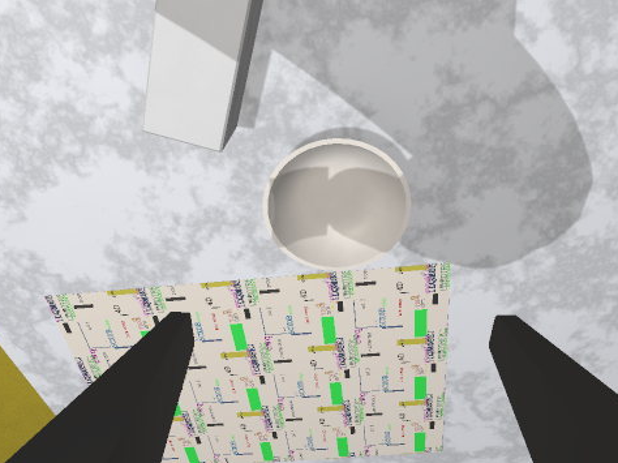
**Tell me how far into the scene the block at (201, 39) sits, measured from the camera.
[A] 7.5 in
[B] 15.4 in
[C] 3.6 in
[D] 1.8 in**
A

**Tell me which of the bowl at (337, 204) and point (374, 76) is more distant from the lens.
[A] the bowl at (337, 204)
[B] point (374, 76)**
A

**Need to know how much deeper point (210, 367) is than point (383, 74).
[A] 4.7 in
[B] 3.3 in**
A

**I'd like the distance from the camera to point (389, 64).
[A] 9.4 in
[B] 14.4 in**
A

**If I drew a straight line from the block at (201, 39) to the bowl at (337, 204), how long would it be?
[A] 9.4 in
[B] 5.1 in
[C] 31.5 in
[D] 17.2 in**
B

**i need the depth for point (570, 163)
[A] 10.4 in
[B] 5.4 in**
A

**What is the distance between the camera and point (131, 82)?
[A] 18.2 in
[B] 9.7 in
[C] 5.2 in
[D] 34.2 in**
B

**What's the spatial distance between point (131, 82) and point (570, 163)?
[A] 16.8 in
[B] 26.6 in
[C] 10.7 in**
C

